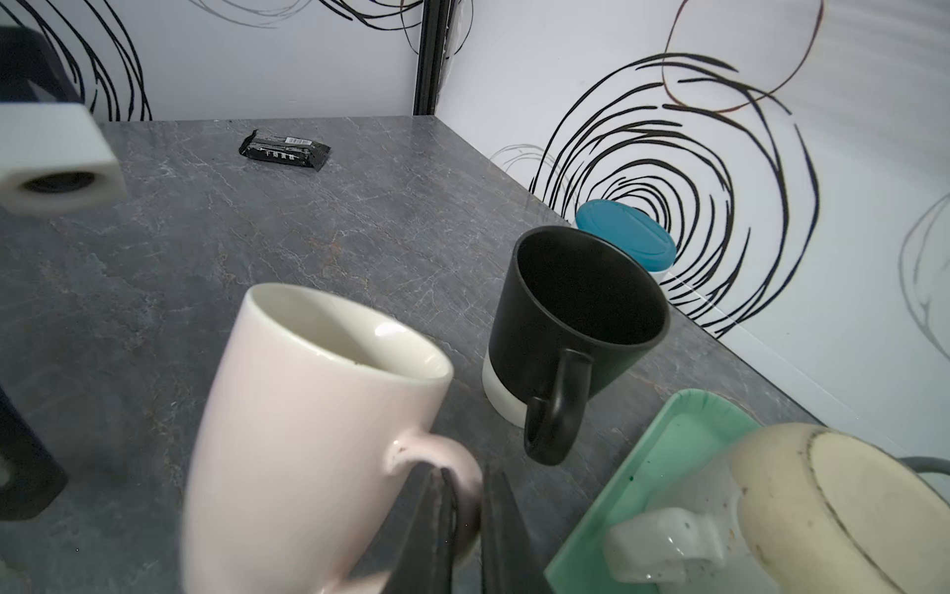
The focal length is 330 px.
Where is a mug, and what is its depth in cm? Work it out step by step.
Pixel: (308, 437)
Endpoints: (196, 438), (446, 438)
Apparent span = 446 − 196 = 250 px
Physical span ≈ 7.9 cm
Distance from the camera = focal length × physical span ÷ apparent span = 330 × 7.9 ÷ 250 = 10.4 cm
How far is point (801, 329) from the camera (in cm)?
32.2
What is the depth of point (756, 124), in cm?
31.4
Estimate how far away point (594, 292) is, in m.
0.211
